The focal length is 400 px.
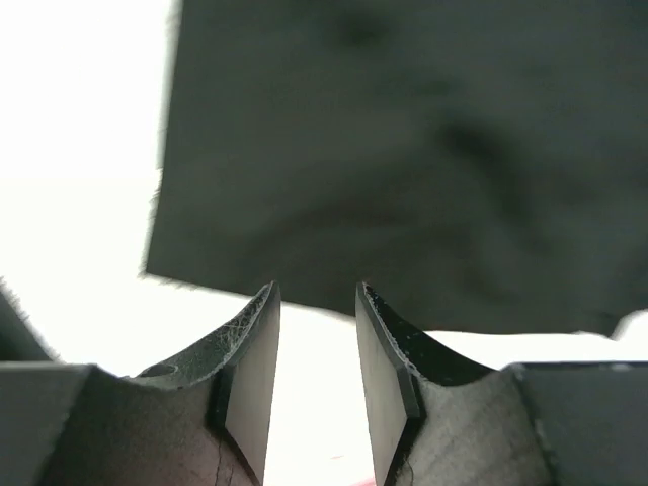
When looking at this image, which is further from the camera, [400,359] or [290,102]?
[290,102]

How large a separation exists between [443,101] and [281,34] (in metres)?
0.07

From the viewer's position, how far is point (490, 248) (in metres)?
0.20

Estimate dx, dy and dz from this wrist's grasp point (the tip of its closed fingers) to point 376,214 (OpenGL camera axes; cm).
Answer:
(2.8, 3.5, -4.0)

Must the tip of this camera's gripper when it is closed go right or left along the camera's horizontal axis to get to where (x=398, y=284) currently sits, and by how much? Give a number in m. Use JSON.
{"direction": "right", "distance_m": 0.042}

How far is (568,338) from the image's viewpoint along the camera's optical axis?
23.5 centimetres

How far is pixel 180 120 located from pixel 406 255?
122 millimetres

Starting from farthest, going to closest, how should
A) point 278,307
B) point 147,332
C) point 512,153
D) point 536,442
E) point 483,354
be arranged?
point 483,354, point 147,332, point 512,153, point 278,307, point 536,442

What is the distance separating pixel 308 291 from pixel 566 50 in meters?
0.16

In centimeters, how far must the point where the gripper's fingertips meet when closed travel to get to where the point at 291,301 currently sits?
6.0

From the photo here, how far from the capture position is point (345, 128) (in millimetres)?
174

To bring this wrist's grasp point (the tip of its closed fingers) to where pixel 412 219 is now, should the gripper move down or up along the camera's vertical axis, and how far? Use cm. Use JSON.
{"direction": "up", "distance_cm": 3.3}

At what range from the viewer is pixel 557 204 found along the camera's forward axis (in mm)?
197

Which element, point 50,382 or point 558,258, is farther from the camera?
point 558,258

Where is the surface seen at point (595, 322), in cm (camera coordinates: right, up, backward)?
(16.1, -4.6, -23.0)

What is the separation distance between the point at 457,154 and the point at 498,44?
48 mm

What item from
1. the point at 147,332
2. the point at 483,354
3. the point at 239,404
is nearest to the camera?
the point at 239,404

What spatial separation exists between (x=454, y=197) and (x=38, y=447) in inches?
7.24

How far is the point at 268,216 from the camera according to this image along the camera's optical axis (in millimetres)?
188

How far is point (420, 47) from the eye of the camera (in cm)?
16.4

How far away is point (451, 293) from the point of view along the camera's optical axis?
212mm

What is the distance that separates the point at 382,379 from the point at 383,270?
0.12 meters

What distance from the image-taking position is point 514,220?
0.20m

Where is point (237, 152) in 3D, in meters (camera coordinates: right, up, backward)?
(-0.037, 0.040, -0.175)

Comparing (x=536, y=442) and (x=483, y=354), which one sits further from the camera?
(x=483, y=354)

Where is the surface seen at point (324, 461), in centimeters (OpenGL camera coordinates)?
(0.2, -14.2, -25.7)

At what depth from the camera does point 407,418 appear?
63 mm
